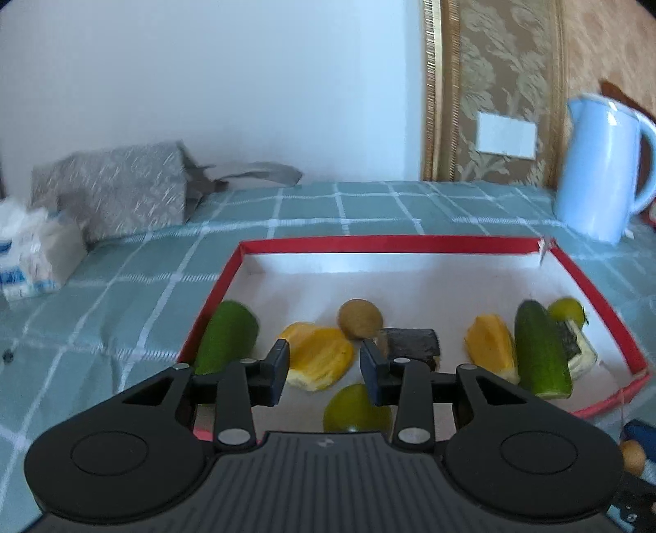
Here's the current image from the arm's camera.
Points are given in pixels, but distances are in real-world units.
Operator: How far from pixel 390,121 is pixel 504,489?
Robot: Roughly 0.70 metres.
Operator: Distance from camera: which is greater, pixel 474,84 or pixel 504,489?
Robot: Pixel 474,84.
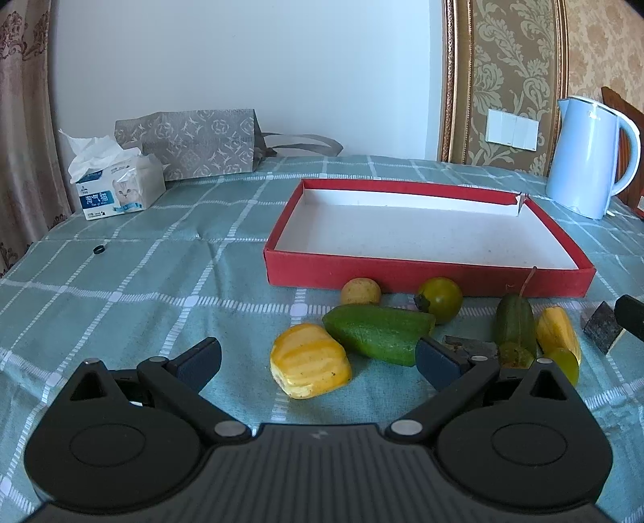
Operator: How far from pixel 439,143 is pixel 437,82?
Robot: Roughly 0.16 metres.
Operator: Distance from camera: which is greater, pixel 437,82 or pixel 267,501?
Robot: Pixel 437,82.
